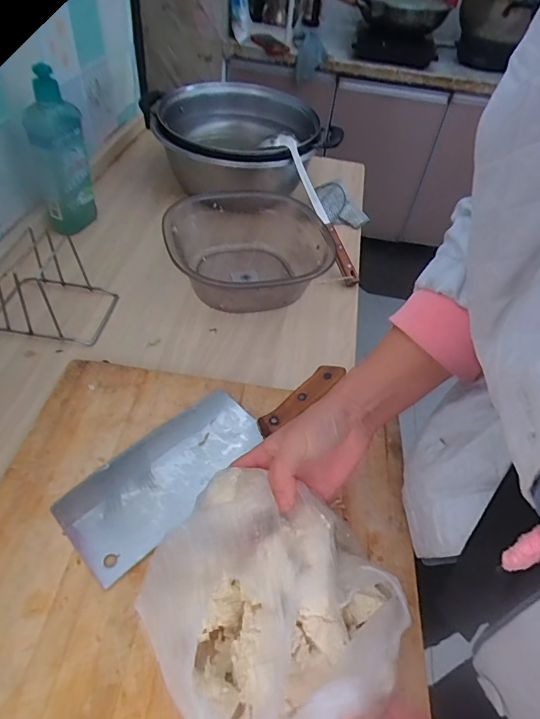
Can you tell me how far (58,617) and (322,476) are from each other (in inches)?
8.73

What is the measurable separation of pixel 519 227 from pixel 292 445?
0.20 metres

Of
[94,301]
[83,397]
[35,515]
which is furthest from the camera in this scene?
[94,301]

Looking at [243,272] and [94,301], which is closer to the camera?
[94,301]

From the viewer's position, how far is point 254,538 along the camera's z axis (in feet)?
1.01

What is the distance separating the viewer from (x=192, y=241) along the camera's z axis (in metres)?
0.64

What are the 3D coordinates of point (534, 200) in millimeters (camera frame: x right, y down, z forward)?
(106, -64, 176)

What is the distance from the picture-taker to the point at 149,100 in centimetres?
73.9

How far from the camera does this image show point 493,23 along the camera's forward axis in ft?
4.56

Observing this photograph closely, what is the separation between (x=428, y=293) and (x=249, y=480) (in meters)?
0.20

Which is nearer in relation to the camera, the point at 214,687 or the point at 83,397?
the point at 214,687

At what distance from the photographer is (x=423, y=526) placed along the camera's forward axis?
353 millimetres

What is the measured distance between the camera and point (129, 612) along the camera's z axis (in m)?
0.33

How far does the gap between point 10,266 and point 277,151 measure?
0.41 metres

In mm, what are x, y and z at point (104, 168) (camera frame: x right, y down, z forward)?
(-283, -327, 756)

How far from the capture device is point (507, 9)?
53.06 inches

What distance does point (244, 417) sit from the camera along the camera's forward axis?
441 mm

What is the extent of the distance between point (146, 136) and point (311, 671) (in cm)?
95.4

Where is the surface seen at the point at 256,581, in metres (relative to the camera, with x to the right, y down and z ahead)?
(-0.009, 0.146, 0.289)

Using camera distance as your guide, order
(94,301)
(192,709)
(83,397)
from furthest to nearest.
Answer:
(94,301)
(83,397)
(192,709)

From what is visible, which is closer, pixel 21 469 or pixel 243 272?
pixel 21 469

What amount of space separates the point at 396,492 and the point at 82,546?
0.28m

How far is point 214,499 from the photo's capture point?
0.33m
